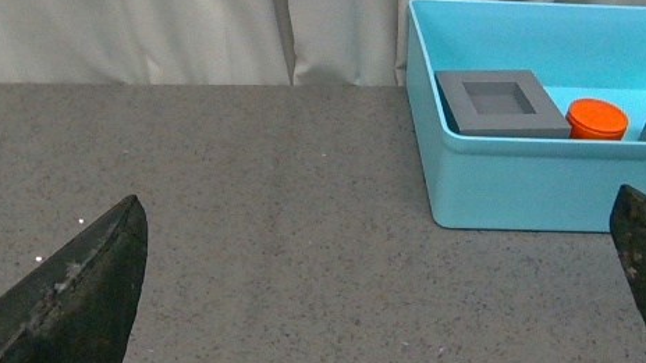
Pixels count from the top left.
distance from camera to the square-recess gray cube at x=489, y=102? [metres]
0.48 m
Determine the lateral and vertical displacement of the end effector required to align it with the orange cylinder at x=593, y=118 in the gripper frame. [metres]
Right 0.21 m, down 0.16 m
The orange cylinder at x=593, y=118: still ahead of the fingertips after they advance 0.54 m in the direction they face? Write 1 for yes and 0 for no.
0
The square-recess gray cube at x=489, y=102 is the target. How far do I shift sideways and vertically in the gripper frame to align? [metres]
Right 0.14 m, down 0.17 m
